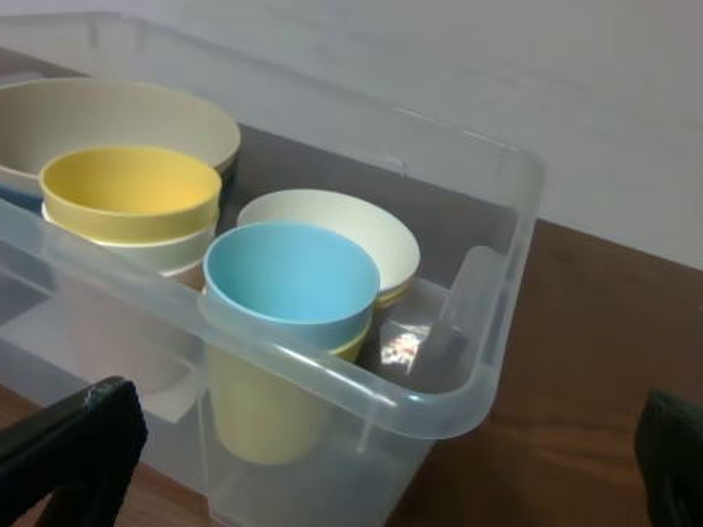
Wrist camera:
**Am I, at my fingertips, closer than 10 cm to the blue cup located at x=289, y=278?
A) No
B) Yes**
A

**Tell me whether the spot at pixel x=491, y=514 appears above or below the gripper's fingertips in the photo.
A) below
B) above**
A

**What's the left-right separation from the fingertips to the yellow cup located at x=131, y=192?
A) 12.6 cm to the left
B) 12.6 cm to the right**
A

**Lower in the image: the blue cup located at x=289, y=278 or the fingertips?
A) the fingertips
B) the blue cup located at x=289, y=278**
A

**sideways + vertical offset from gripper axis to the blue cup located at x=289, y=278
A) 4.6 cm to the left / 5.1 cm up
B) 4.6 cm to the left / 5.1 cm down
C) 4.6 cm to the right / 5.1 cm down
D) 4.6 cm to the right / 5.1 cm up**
B

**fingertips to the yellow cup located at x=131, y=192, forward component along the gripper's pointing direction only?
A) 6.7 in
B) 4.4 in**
A

